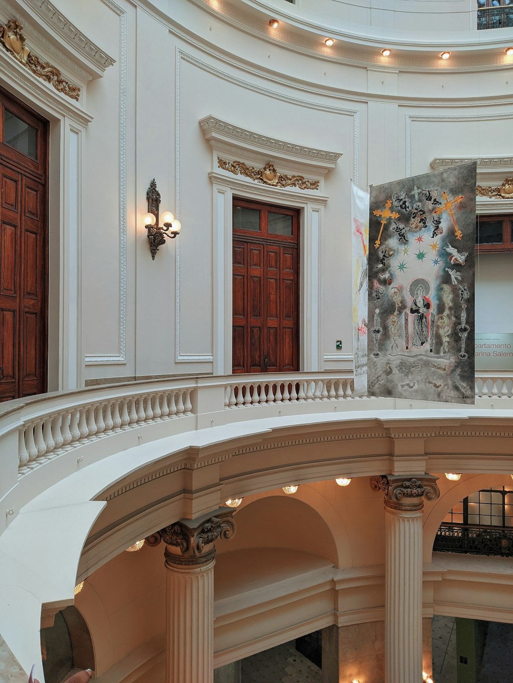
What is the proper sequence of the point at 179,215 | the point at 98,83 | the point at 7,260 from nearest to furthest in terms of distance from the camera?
the point at 7,260
the point at 98,83
the point at 179,215

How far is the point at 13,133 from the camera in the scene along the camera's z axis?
5715 mm

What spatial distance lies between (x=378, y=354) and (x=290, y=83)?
6.09 meters

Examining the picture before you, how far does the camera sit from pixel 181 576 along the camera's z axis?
590 cm

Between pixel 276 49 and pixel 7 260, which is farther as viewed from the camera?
pixel 276 49

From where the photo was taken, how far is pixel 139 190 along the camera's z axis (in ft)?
24.5

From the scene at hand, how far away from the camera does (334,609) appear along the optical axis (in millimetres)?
9281

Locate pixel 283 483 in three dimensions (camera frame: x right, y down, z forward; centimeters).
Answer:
(39, 205, 738)

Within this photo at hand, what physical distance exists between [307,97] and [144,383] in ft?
24.4

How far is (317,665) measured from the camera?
1121 cm

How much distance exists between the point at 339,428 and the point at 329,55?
7485mm

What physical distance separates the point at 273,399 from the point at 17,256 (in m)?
3.65

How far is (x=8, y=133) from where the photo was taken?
5625 mm

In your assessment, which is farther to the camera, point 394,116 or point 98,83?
point 394,116

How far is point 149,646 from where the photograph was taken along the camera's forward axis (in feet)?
22.5

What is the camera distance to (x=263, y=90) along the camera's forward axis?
9469mm

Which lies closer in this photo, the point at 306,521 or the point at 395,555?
the point at 395,555

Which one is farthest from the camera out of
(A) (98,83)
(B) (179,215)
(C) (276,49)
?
(C) (276,49)

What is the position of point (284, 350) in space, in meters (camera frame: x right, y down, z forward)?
(0.55, 0.18, 9.98)

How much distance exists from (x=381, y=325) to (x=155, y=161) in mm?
4159

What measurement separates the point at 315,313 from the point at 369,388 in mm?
3569

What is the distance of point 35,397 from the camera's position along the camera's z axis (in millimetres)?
3391

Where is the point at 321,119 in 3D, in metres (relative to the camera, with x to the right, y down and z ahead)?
(1.30, -4.41, 10.20)
